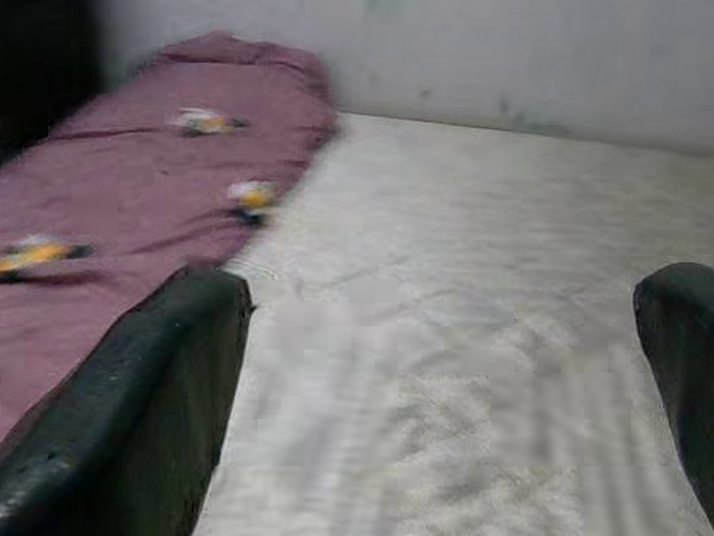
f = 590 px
> Camera-to-point at x=574, y=465 range?
Around 0.552 m.
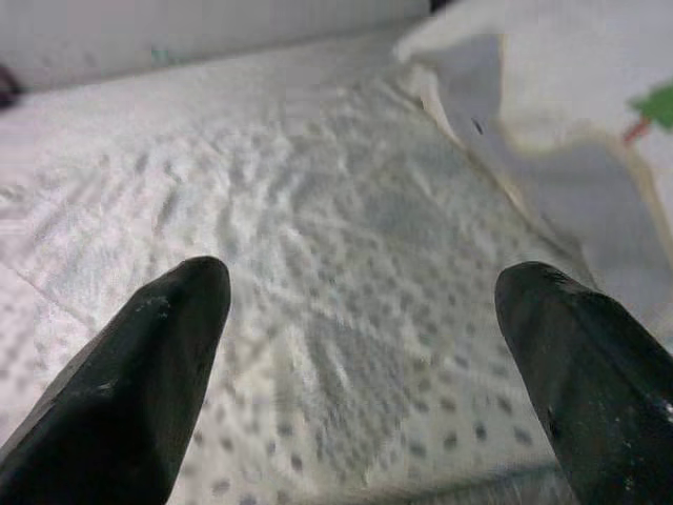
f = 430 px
> Camera-to-point at x=462, y=140 range?
Around 0.476 m.
